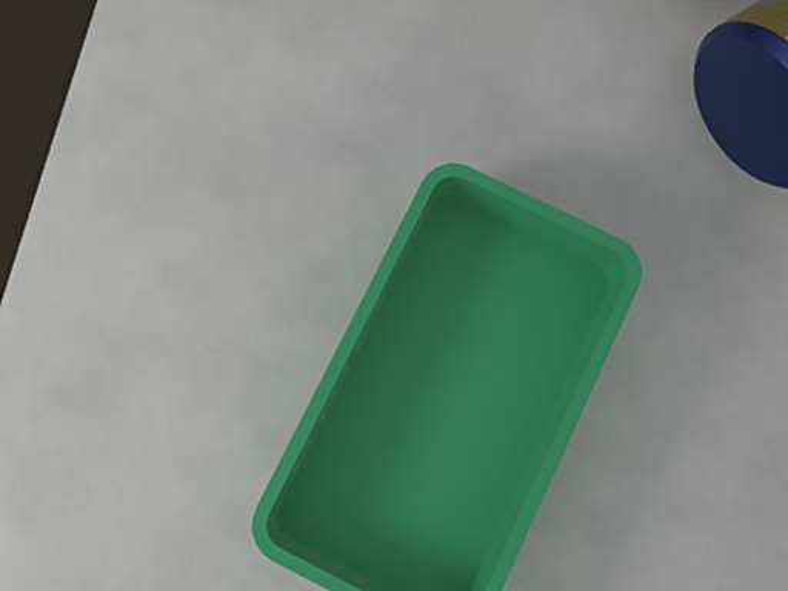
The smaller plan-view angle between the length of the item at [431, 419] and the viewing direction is 23°.
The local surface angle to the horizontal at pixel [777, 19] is 37°.
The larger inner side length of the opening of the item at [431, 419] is 6.2 inches.
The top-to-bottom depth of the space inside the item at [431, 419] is 1.1 inches.
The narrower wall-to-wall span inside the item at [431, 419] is 3.3 inches.
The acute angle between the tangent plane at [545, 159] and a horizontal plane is 0°.
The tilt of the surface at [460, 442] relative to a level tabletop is 0°.
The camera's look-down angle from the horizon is 81°.
